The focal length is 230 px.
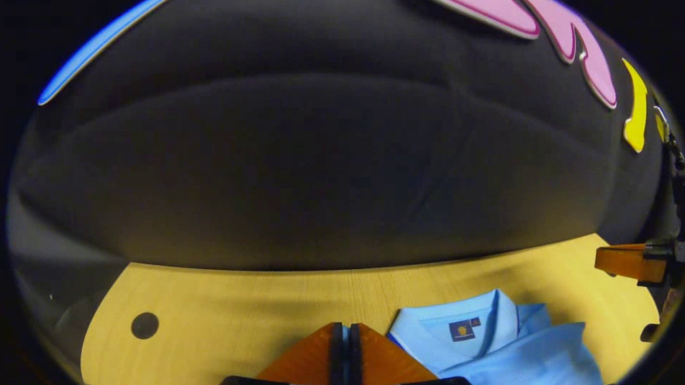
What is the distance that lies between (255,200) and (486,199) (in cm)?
21.8

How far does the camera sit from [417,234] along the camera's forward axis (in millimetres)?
244

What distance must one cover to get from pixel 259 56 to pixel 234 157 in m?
0.082

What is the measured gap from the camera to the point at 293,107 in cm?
12.8

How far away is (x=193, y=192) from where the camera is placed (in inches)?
6.72

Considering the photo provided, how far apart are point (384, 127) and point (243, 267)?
270 mm

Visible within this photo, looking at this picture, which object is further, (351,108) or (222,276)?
(222,276)

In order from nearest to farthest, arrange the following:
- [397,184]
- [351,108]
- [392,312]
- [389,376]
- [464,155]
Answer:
1. [389,376]
2. [351,108]
3. [464,155]
4. [397,184]
5. [392,312]

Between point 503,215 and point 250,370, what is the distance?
352mm

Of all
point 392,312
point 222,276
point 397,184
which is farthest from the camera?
point 222,276

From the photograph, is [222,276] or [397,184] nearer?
[397,184]

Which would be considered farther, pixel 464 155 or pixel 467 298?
pixel 467 298

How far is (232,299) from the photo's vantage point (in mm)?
252

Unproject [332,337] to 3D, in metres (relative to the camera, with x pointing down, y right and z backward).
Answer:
(0.090, -0.007, -0.105)

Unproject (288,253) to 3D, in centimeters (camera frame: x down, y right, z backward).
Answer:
(8.0, -6.4, -26.0)

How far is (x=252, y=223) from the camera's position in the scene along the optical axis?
0.689 feet

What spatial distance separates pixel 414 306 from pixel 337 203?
185mm

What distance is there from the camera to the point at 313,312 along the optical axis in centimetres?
24.3

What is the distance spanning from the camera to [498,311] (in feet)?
0.670

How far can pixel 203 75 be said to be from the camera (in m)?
0.101

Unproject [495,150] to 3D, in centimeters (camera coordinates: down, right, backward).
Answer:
(-4.3, 12.0, -15.5)

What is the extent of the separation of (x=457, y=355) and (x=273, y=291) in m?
0.246

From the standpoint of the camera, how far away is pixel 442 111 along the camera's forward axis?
0.432 feet
